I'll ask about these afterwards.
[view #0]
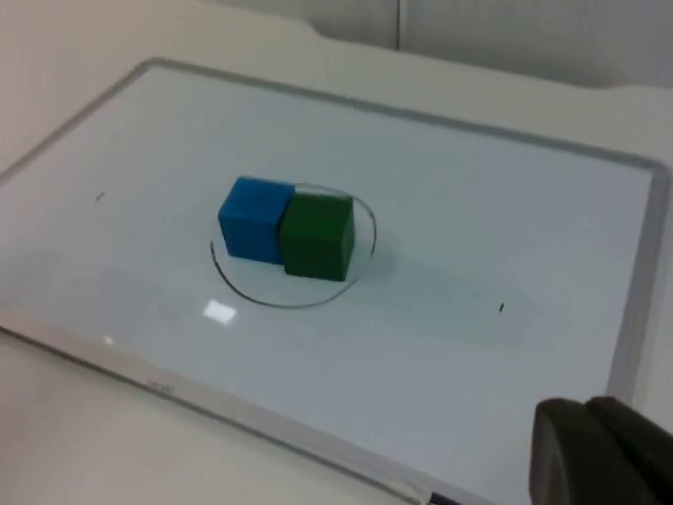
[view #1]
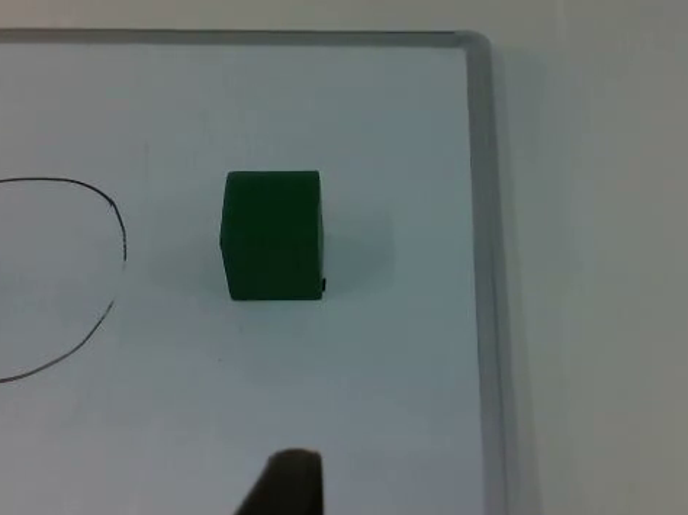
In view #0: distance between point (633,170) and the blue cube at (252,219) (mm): 346
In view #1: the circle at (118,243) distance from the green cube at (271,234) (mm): 116
